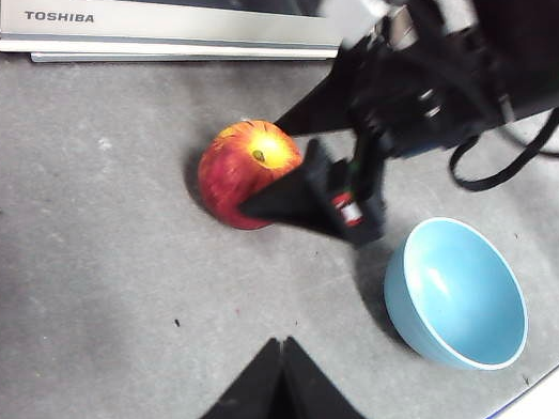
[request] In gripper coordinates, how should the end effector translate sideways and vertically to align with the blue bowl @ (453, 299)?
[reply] 14.9 cm to the right, 13.3 cm down
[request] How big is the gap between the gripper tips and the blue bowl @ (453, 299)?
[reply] 33.9 cm
